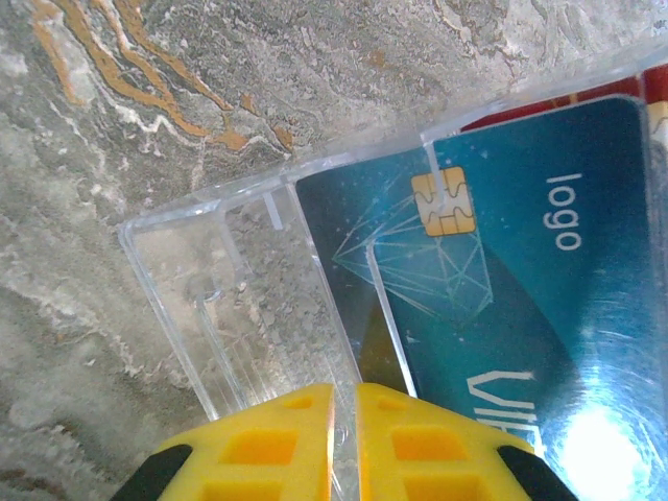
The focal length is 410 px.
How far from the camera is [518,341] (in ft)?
0.22

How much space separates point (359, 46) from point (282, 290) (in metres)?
0.08

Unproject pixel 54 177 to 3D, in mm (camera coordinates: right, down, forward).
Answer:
(-51, -13, 73)

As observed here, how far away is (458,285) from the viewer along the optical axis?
70 mm

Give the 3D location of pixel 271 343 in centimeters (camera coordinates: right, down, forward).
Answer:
(-1.7, 2.4, 10.5)

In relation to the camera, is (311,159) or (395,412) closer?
(395,412)

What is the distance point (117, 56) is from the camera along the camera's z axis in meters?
0.08

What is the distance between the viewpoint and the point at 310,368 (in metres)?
0.11

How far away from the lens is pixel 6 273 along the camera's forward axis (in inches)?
2.69

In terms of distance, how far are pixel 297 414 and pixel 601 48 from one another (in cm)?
35.6

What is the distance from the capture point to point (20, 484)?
0.07 meters

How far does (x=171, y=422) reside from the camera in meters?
0.09

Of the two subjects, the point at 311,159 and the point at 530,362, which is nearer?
the point at 530,362

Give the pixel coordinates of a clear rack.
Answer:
(199, 303)

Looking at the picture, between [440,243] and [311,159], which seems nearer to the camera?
[440,243]

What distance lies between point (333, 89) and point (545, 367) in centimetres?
9.1

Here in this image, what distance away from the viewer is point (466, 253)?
0.07 meters

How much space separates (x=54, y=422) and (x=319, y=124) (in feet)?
0.30
